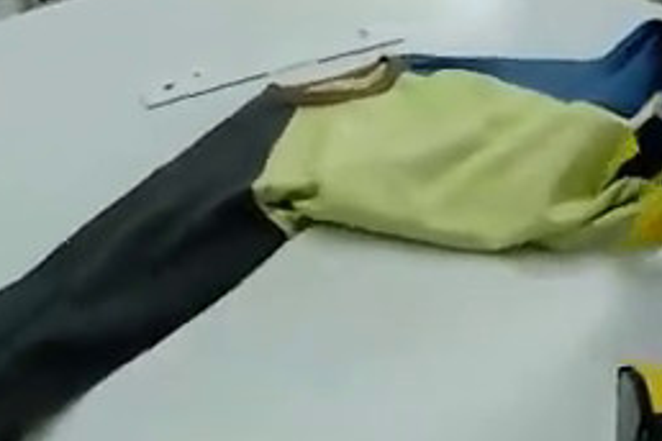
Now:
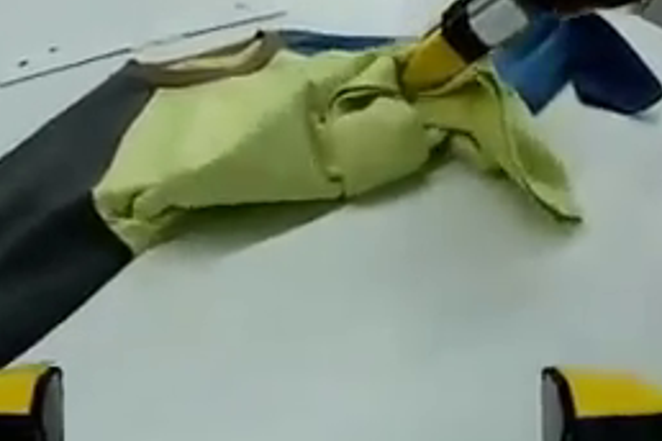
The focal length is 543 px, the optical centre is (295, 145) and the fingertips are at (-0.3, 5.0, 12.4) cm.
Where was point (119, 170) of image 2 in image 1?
[271, 174]
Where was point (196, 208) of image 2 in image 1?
[338, 209]
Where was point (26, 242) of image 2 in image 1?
[190, 235]
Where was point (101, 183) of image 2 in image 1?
[257, 183]
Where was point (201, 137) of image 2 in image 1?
[340, 149]
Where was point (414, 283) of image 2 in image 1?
[528, 278]
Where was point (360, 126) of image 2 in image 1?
[481, 144]
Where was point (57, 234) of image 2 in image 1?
[214, 230]
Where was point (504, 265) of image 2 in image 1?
[605, 265]
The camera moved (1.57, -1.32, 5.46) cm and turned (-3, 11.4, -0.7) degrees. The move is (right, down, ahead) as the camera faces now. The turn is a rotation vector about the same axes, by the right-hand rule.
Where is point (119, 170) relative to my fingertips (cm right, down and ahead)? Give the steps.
In image 1: (271, 174)
Lens distortion: too large to triangulate
Estimated depth ≈ 30.8 cm
Right of the camera ≈ -10.4 cm
Down from the camera ≈ 1.5 cm
Offset = (right, down, depth) − fingertips = (-10.4, 1.5, 30.8) − (-0.3, 5.0, 12.4) = (-10.1, -3.5, 18.4) cm
Would the fingertips close on that exact spot? no
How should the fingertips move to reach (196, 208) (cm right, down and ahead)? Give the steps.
In image 1: (338, 209)
Lens distortion: too large to triangulate
Estimated depth ≈ 29.7 cm
Right of the camera = (x − centre x) × depth ÷ focal length = (196 − 295) × 29.7 ÷ 543 = -5.4 cm
Down from the camera = (y − centre y) × depth ÷ focal length = (208 − 145) × 29.7 ÷ 543 = 3.4 cm
Offset = (right, down, depth) − fingertips = (-5.4, 3.4, 29.7) − (-0.3, 5.0, 12.4) = (-5.1, -1.6, 17.3) cm
Would the fingertips close on that exact spot? no
